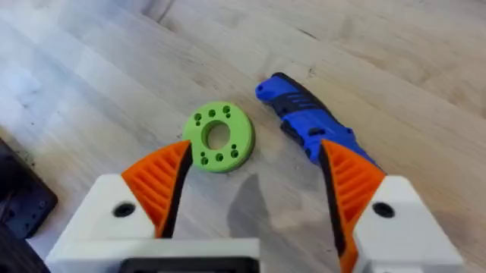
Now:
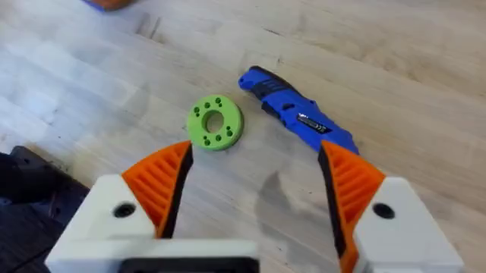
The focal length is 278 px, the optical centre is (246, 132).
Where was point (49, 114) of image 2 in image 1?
[26, 95]
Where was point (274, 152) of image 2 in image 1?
[288, 187]
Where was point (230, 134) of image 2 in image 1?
[235, 155]
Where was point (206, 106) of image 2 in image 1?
[211, 114]
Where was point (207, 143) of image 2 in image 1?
[204, 162]
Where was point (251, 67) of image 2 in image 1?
[275, 74]
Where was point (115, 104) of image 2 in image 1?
[103, 94]
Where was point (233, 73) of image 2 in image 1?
[251, 77]
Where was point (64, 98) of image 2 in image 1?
[47, 78]
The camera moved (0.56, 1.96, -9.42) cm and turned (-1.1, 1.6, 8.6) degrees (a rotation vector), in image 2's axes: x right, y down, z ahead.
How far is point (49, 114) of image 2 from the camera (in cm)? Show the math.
Same point in image 1: (26, 95)
Lens distortion: small
Without the rotation = (26, 95) rotated by (1.1, -1.6, -8.6) degrees = (9, 123)
Parallax in x = 9 − 49 = -40 px
Pixels from centre = 9 − 246 = -237 px
Depth = (focal length × move right − pixels from centre × move ahead) / parallax = (278 × 0.56 − (-237) × (-9.42)) / (-40) = (155.68 − 2232.54) / (-40) = -2076.86 / (-40) = 51.9 cm
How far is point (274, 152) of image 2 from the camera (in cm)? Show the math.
Same point in image 1: (288, 187)
Lens distortion: small
Without the rotation = (288, 187) rotated by (1.1, -1.6, -8.6) degrees = (287, 175)
Parallax in y = 175 − 152 = 23 px
Pixels from centre = 175 − 132 = 43 px
Depth = (focal length × move down − pixels from centre × move ahead) / parallax = (278 × 1.96 − 43 × (-9.42)) / 23 = (544.88 − (-405.06)) / 23 = 949.94 / 23 = 41.3 cm
